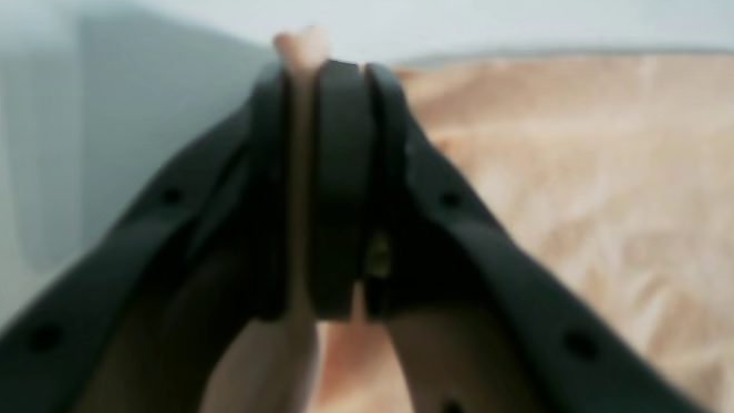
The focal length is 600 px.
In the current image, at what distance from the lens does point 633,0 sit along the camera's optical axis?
149 mm

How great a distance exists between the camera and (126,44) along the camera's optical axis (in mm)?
105

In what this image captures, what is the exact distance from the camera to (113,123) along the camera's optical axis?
10.4 cm

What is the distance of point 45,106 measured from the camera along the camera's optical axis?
10.0cm

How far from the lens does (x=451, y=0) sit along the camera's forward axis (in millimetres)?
130

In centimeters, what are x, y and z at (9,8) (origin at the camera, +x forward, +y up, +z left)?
(9.8, 3.5, 6.3)

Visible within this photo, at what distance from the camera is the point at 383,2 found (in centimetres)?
12.4

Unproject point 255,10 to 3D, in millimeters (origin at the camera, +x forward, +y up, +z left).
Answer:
(114, 39, 22)

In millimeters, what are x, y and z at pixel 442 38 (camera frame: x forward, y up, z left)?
(129, 37, -16)

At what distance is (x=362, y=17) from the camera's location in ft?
0.402

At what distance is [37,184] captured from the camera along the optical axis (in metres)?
0.099

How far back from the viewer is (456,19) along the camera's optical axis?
0.428 ft
